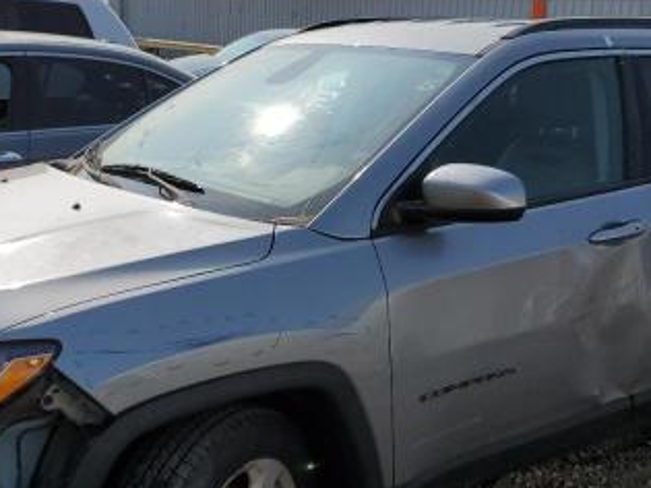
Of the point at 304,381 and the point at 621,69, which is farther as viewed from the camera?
the point at 621,69

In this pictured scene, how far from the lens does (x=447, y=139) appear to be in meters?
3.10

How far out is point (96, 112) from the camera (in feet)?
20.8

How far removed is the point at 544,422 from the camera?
3360 mm

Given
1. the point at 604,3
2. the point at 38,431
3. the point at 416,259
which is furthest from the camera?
the point at 604,3

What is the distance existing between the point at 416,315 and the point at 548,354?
0.60 meters

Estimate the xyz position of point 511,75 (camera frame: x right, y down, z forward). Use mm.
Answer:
(576, -521, 3312)

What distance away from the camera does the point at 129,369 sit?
2.40 metres

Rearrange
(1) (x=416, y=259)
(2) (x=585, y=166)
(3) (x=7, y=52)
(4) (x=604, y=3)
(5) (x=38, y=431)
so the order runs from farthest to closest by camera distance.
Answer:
(4) (x=604, y=3) > (3) (x=7, y=52) > (2) (x=585, y=166) > (1) (x=416, y=259) > (5) (x=38, y=431)

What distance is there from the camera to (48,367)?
232 cm

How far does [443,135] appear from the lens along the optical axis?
3093 mm

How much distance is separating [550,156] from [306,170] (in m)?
0.84

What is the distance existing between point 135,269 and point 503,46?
145 centimetres

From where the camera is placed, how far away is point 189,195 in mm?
3151

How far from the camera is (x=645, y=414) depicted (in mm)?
3697

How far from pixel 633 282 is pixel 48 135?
376 centimetres

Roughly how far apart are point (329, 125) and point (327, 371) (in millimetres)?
888

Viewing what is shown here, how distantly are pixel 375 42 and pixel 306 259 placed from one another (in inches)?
46.1

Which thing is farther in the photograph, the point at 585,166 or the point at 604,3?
the point at 604,3

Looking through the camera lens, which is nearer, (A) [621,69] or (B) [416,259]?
(B) [416,259]

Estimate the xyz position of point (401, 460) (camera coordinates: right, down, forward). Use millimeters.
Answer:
(215, 608, 2966)

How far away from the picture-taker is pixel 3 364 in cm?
231

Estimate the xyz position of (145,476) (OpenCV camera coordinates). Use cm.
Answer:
(-43, 55, 249)
